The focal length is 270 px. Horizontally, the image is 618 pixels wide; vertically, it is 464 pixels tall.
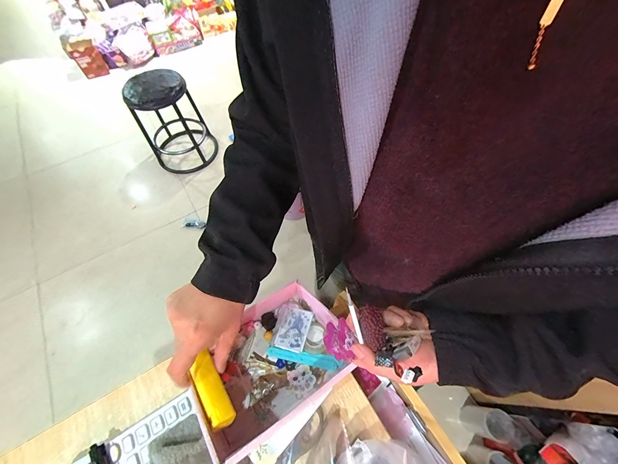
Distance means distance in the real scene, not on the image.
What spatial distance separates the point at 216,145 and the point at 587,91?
187.9cm

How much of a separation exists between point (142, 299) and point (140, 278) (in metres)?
0.11

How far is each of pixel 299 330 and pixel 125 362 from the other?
1255mm

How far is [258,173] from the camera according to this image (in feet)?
1.03

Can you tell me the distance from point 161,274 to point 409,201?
1.40 metres

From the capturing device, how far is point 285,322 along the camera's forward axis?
0.40 m

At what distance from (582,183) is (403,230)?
9.6 centimetres

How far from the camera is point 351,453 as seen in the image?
316mm

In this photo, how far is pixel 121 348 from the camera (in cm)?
122.0

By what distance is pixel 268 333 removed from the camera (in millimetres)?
391

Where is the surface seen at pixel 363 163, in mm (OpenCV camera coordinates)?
(37, -46, 184)

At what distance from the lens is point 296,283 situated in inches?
16.08

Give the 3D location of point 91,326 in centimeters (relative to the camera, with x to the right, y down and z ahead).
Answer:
(-95.2, 41.2, 118.5)

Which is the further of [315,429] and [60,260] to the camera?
[60,260]

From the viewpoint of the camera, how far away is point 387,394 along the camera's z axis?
0.43m

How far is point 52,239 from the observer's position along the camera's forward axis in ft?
4.57

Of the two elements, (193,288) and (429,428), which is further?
(429,428)

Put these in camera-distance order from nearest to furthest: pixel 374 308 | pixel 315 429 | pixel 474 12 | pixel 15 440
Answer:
1. pixel 474 12
2. pixel 374 308
3. pixel 315 429
4. pixel 15 440

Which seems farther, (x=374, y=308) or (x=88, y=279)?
(x=88, y=279)

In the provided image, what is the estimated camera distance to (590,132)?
0.13 m

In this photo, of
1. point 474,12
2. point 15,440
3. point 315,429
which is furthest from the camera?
point 15,440

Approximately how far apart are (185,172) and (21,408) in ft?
4.35

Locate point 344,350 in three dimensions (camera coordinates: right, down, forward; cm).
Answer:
(3.7, 12.2, 28.1)
